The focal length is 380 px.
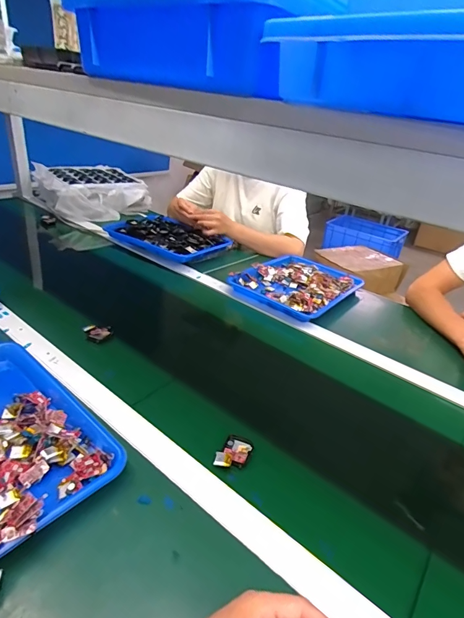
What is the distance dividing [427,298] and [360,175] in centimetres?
74.2

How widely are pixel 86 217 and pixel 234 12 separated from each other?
1113 millimetres

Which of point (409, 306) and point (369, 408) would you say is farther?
point (369, 408)

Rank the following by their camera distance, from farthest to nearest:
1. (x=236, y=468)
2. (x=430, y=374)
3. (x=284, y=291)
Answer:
(x=284, y=291) → (x=430, y=374) → (x=236, y=468)

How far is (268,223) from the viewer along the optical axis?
3.972ft

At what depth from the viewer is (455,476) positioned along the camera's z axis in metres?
0.98

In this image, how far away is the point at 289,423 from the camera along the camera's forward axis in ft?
4.21

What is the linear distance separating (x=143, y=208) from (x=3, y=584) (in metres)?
1.20

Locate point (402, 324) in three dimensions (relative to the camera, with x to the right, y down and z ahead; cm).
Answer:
(39.1, 3.6, 86.8)

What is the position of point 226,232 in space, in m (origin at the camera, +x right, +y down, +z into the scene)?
(-0.017, -0.223, 1.093)

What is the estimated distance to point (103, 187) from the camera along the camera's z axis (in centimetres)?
122.3

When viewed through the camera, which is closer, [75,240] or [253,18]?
[253,18]

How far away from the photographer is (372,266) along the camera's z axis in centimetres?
226.7

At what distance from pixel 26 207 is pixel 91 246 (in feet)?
0.98

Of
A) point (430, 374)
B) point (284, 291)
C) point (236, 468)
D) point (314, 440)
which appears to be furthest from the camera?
point (314, 440)

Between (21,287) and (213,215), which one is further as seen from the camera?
(21,287)

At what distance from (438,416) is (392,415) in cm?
12.6

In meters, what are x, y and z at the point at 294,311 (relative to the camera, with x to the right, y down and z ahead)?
(0.138, 0.006, 0.828)

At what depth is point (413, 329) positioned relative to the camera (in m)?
0.85

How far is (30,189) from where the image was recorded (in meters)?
1.35

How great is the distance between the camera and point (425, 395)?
107.2cm

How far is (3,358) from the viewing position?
23.59 inches

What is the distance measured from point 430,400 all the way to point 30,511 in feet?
3.35
